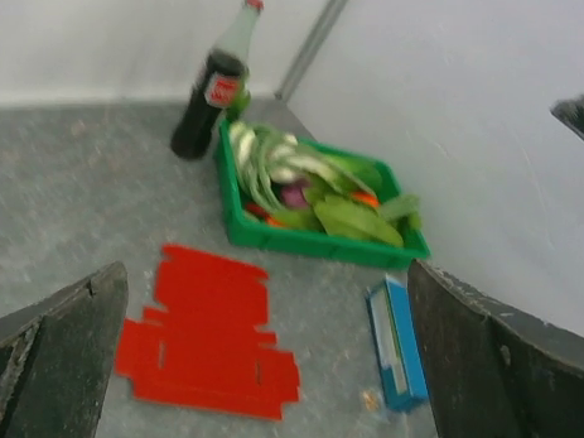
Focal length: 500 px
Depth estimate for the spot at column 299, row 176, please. Roughly 81.5 cm.
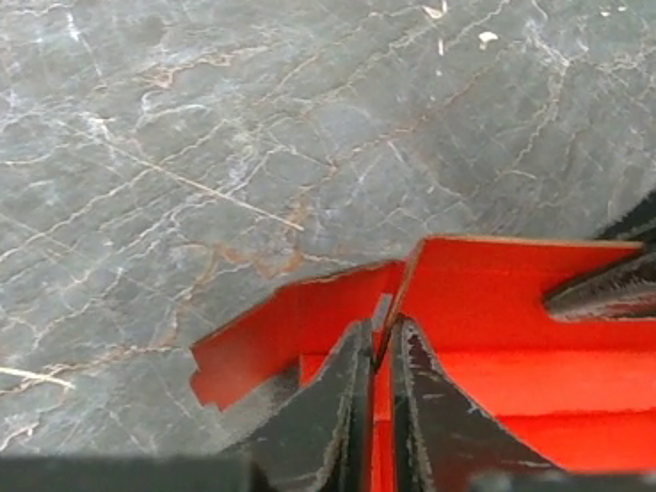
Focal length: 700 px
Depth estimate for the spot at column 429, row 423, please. Roughly 9.1 cm.
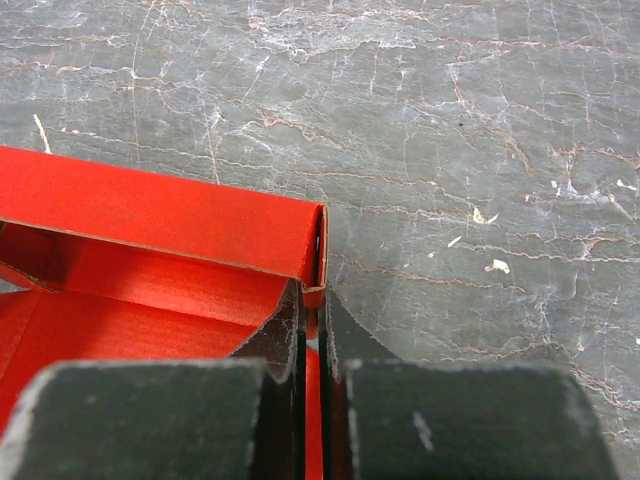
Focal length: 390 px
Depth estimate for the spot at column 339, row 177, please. Roughly 19.4 cm.
